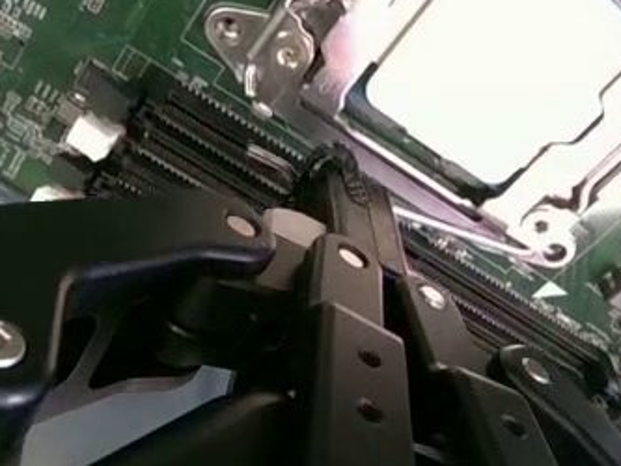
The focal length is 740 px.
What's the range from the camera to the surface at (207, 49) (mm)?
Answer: Around 156 millimetres.
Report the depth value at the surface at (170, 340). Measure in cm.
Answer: Around 11.0 centimetres.
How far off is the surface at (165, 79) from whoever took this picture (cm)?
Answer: Around 15.9 centimetres.
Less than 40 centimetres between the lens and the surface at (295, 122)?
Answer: Yes.
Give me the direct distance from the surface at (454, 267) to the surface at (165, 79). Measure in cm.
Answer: Around 8.2 centimetres.
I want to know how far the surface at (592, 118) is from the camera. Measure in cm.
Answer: Around 15.6 centimetres.
